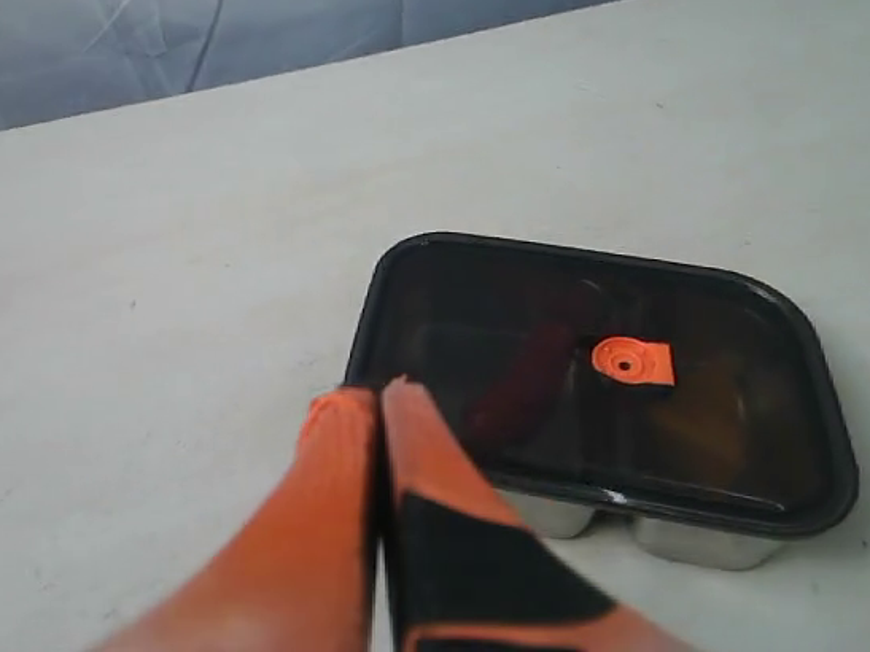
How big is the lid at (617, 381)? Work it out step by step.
True size ≈ 23.0 cm
Endpoints: (357, 335), (842, 421)
Apparent size = √((842 - 357)² + (421 - 335)²) = 493 px
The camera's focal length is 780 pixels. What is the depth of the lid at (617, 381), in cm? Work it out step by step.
Distance = focal length × true size / apparent size = 780 × 23.0 / 493 = 36.4 cm
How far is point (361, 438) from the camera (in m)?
0.097
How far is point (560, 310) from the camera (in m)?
0.453
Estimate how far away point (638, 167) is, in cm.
61.9
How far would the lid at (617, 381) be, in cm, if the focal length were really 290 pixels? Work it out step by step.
Distance = focal length × true size / apparent size = 290 × 23.0 / 493 = 13.5 cm
